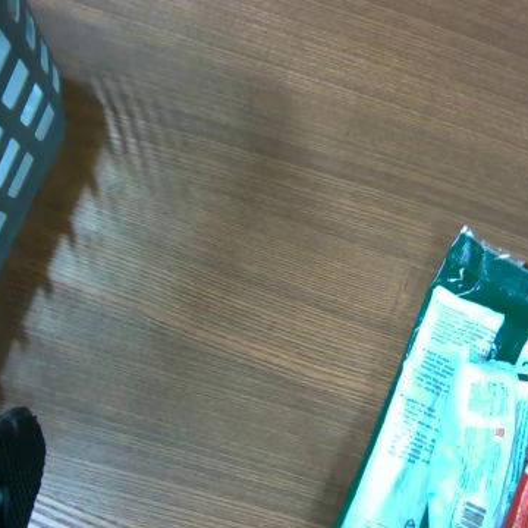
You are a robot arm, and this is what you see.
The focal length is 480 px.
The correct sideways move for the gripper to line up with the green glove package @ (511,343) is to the right.
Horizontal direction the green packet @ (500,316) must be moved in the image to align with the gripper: left.
